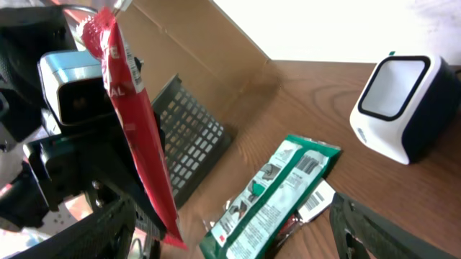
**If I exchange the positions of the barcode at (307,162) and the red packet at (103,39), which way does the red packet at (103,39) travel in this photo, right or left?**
right

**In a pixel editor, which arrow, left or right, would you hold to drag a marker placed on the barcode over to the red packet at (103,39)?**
left

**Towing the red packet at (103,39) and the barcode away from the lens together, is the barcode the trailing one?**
no

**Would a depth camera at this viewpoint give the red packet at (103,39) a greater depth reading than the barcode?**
no

